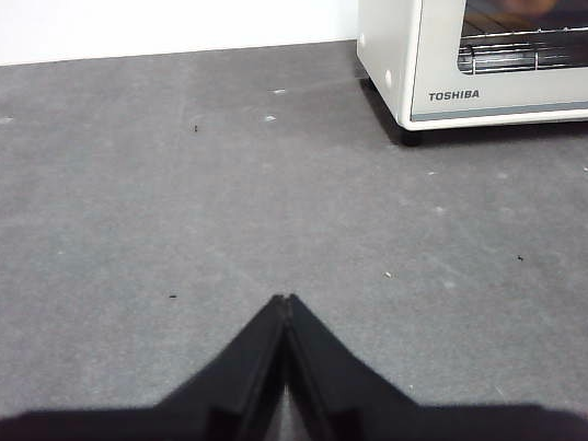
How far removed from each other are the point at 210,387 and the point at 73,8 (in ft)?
2.387

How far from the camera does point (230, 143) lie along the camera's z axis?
466mm

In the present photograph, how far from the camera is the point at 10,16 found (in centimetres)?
66.7

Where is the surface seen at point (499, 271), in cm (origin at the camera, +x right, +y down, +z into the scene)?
(12.5, 3.1, 30.8)

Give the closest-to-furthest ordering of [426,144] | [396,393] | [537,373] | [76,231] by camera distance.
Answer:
[396,393], [537,373], [76,231], [426,144]

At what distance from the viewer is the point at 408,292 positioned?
0.968 ft

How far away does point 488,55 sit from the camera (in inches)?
15.19

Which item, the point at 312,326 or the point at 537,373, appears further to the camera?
the point at 537,373

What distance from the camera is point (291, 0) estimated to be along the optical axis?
702mm

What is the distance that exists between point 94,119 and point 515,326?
447 millimetres

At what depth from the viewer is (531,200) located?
368 millimetres

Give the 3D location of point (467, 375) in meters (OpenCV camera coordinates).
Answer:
(0.084, 0.076, 0.246)

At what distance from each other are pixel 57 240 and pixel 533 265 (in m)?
0.317

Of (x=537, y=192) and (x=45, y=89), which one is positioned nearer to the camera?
(x=537, y=192)

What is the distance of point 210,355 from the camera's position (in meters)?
0.262

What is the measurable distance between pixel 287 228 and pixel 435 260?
4.03 inches

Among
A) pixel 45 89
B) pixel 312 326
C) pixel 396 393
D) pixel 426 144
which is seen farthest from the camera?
pixel 45 89

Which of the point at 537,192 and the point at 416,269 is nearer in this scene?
the point at 416,269

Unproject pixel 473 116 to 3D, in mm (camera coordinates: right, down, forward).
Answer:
(149, -86, 415)

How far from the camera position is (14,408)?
0.239 metres

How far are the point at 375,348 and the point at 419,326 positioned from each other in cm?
3.0

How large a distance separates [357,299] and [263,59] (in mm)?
466

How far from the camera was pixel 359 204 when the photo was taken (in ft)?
1.229
